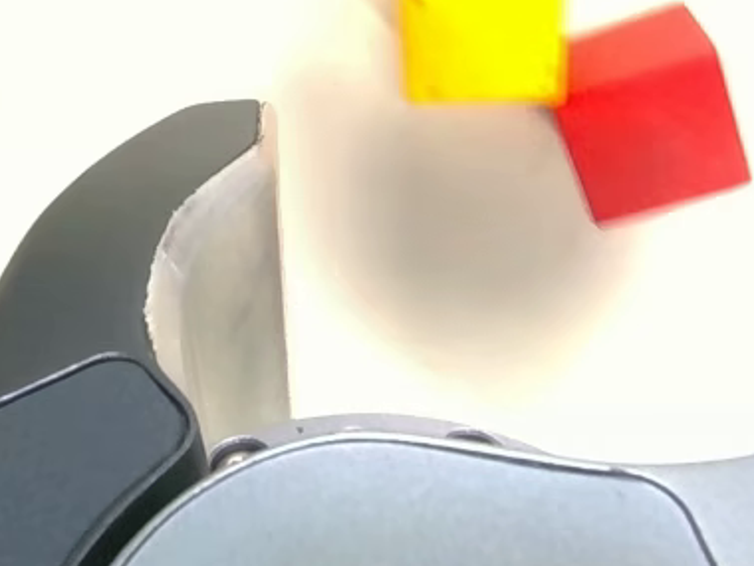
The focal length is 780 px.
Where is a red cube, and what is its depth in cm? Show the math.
Position in the image: (649, 130)
Opposite edges: (619, 24), (670, 204)
Apparent size = √((670 - 619)² + (204 - 24)²) = 187 px
Actual size ≈ 5.1 cm
Distance from the camera = focal length × actual size / apparent size = 780 × 5.1 / 187 = 21.3 cm
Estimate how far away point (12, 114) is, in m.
0.28
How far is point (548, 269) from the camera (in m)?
0.27
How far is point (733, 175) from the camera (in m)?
0.20
